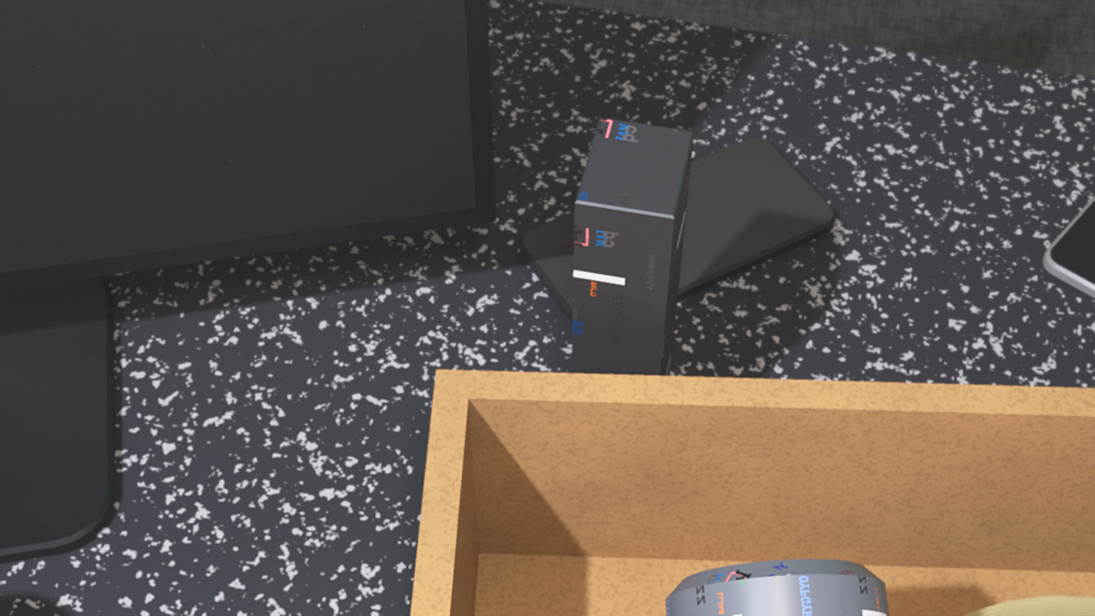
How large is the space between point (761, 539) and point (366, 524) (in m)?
0.179

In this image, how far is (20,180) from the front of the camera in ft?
2.030

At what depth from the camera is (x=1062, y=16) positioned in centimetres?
187.2

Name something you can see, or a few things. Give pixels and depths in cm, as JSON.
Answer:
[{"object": "box", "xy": [629, 248], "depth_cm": 57.6}]

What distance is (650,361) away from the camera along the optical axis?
62.6cm

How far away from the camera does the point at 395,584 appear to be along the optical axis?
676 mm

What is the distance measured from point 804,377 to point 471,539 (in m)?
0.205

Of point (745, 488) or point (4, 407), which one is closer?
point (745, 488)

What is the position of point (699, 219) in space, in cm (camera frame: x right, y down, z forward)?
(8.0, -4.7, 80.6)

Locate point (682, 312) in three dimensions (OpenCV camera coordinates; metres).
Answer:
(0.069, 0.002, 0.776)

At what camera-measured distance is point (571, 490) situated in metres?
0.641

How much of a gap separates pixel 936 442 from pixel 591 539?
0.517 feet

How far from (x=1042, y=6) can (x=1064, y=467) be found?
1403 millimetres

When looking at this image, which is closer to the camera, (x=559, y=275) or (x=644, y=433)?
(x=644, y=433)

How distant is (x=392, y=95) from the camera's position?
62.1cm

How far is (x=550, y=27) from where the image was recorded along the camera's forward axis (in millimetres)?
918

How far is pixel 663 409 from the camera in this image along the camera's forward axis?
59.4 cm

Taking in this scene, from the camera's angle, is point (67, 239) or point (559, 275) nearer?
point (67, 239)
